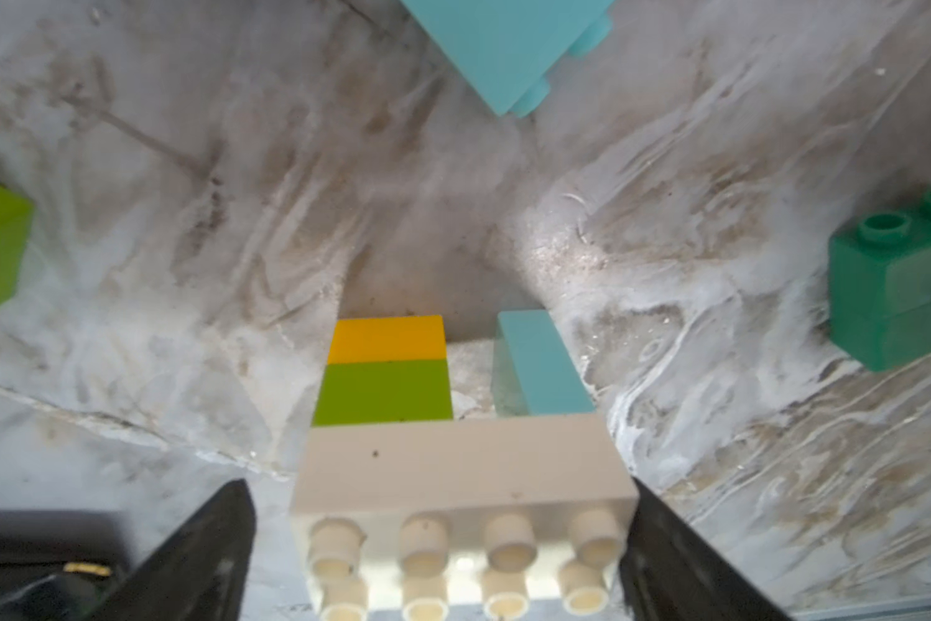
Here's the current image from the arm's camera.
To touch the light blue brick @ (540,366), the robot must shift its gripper 2.8 cm to the right, 1.7 cm up and 2.3 cm forward.
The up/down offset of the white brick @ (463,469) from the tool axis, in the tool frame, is 1.8 cm up.
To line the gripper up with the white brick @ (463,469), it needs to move 0.6 cm to the right.
